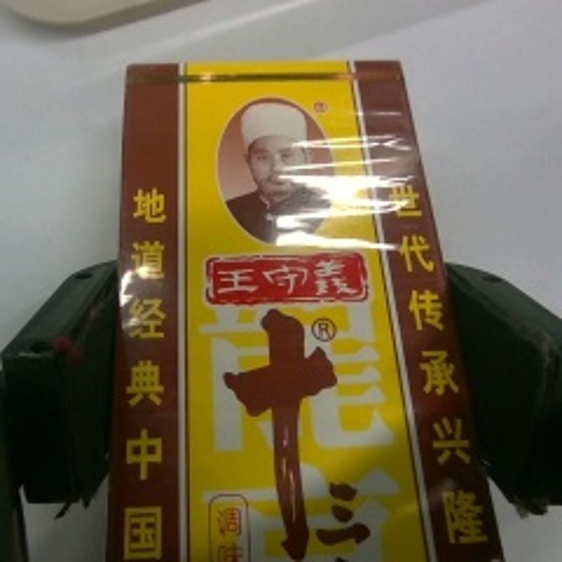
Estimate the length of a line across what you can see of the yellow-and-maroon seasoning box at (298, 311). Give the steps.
Real size ≈ 5.2 cm
Edges: (120, 311), (450, 311)
Apparent size = 450 - 120 = 330 px
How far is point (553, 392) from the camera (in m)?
0.063
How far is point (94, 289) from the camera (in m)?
0.078
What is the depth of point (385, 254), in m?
0.084
